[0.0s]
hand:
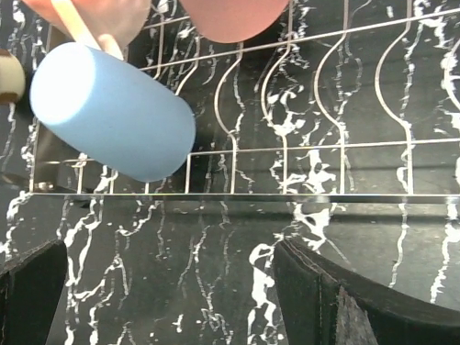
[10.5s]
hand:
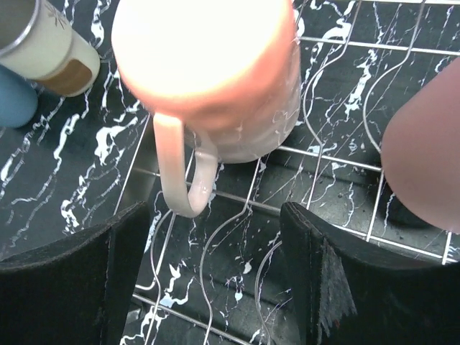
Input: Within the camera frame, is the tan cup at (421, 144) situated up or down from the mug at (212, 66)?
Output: down
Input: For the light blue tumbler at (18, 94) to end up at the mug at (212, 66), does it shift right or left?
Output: right
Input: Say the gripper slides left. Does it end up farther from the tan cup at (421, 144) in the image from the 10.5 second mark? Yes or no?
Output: yes
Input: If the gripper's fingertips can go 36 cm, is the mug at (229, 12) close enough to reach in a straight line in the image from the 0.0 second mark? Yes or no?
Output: yes
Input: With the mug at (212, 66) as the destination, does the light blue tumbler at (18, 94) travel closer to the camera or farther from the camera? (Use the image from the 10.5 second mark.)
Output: closer
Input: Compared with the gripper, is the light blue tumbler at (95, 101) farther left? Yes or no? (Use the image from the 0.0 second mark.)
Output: yes
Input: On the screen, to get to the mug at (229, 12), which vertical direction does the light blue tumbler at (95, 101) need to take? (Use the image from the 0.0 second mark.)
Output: up
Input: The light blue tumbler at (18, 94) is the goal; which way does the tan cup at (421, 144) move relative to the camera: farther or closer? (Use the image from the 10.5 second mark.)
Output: farther
